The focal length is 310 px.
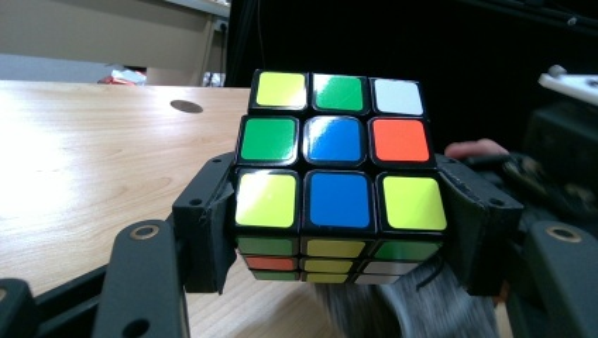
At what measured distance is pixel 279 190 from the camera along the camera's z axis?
0.273ft

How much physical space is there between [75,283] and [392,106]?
0.306 feet

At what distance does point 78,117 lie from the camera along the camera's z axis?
0.34 m

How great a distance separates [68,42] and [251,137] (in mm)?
1646

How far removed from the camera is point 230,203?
82 mm

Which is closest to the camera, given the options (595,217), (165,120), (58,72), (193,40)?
(595,217)

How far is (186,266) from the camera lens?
0.07 m

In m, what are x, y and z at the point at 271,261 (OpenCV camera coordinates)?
(-0.008, 0.029, 0.095)

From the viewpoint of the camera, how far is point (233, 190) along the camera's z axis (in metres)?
0.08

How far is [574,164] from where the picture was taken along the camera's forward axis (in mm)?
158

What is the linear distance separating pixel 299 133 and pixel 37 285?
0.610ft

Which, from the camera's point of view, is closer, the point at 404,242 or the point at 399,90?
the point at 404,242

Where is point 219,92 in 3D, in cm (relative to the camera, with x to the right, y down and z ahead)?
(-15.3, -14.8, 59.0)

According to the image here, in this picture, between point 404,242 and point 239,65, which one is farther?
point 239,65

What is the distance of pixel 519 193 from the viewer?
0.17m

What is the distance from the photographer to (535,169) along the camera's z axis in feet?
0.58

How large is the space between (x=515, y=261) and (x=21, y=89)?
18.88 inches

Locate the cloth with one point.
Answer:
(415,302)
